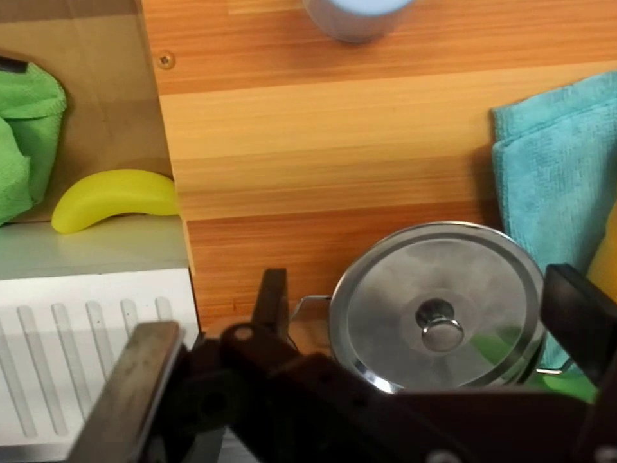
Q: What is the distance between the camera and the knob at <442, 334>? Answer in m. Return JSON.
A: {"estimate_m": 0.227}
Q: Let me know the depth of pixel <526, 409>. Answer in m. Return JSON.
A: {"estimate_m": 0.085}
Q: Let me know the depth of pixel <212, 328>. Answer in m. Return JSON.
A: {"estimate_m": 0.251}
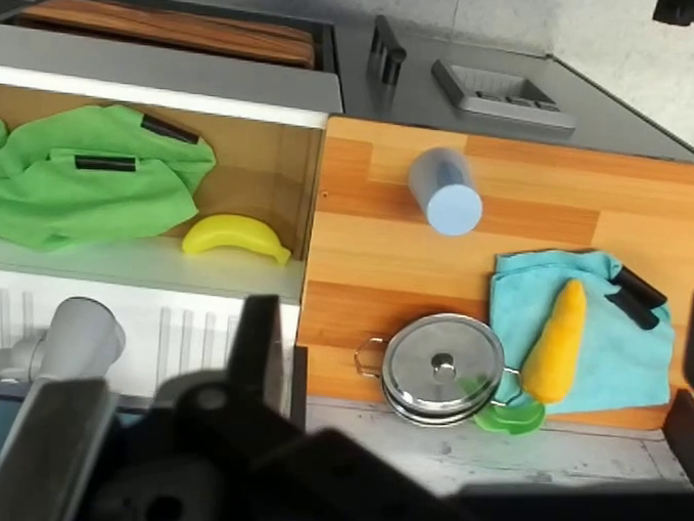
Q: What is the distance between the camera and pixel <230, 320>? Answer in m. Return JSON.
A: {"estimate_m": 0.619}
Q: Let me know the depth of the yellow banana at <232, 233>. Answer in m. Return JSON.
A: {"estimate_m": 0.667}
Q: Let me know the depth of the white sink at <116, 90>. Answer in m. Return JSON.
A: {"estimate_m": 0.566}
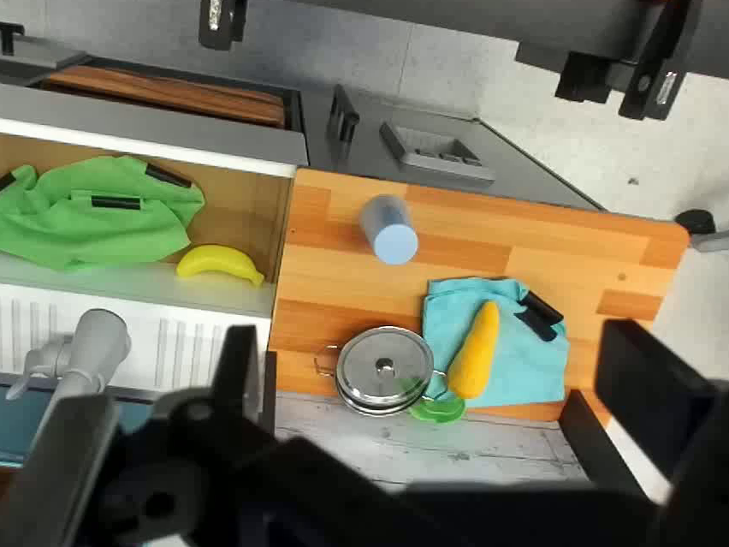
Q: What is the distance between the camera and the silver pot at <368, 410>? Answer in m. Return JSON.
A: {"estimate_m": 0.662}
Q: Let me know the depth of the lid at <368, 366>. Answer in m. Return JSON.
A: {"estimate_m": 0.658}
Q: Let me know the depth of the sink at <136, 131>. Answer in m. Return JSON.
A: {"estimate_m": 0.604}
